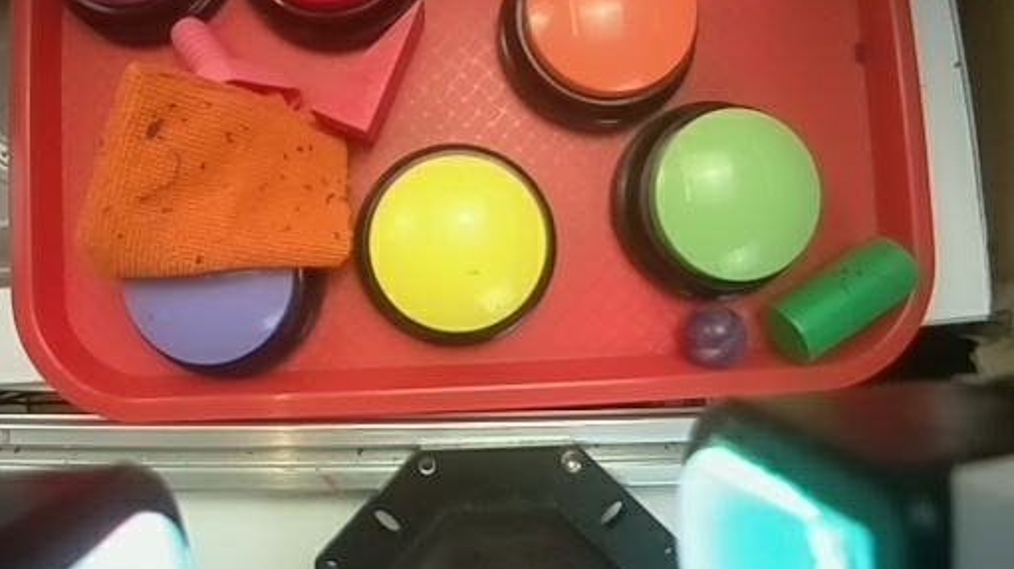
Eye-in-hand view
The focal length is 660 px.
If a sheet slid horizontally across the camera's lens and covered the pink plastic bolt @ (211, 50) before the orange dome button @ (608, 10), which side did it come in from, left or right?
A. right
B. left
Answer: B.
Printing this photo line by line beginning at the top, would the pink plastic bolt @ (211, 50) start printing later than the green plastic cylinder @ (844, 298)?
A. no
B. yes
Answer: A.
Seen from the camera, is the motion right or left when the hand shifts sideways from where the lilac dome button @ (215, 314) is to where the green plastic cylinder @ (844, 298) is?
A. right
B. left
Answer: A.
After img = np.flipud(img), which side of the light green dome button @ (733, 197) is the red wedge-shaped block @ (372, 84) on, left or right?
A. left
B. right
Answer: A.
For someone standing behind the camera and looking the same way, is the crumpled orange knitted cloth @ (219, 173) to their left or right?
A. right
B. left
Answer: B.
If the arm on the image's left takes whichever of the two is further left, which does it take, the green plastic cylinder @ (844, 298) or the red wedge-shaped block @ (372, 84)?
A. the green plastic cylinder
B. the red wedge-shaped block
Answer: B.
